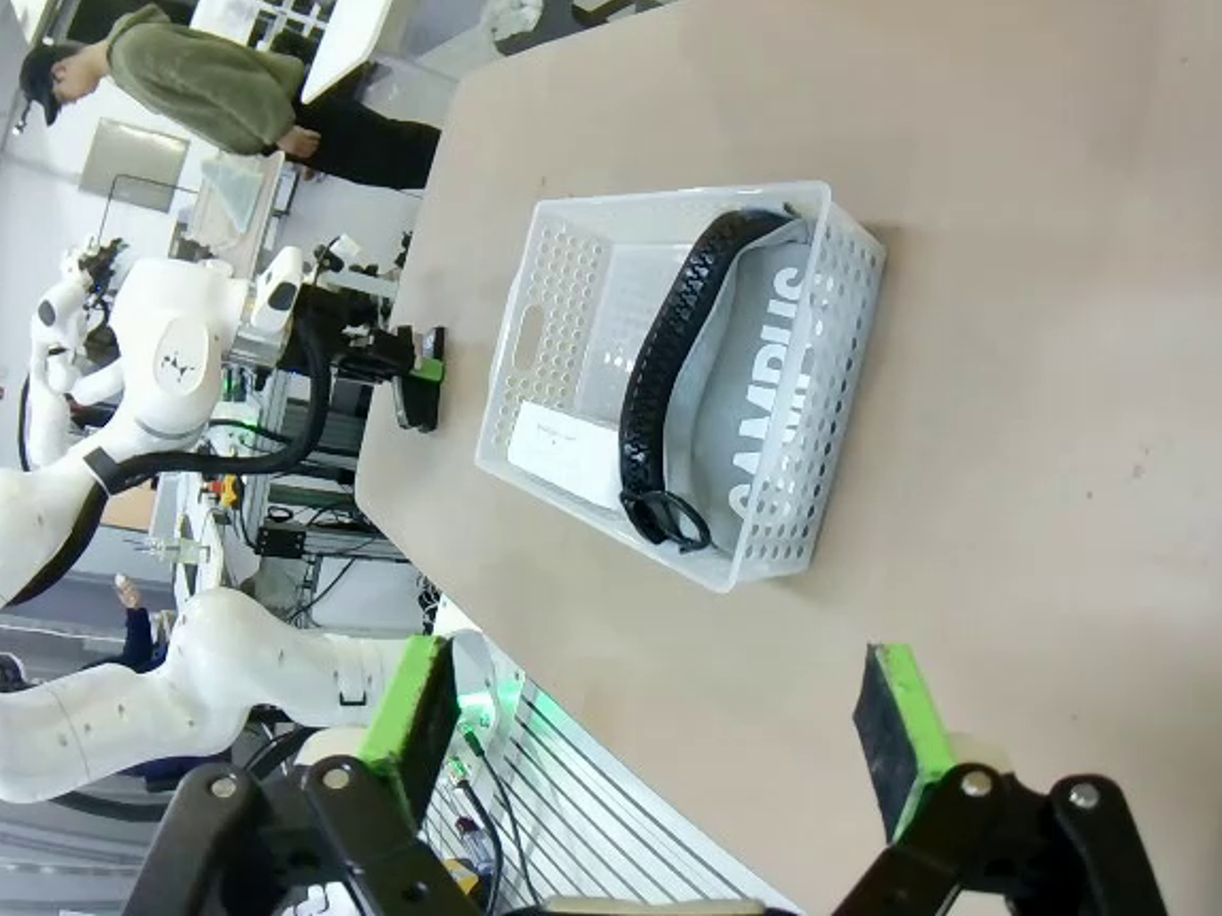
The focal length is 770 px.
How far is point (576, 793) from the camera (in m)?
0.756
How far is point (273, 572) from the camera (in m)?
2.275
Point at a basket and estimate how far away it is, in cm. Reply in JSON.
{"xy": [559, 290], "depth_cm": 59.8}
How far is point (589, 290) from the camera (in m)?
0.613
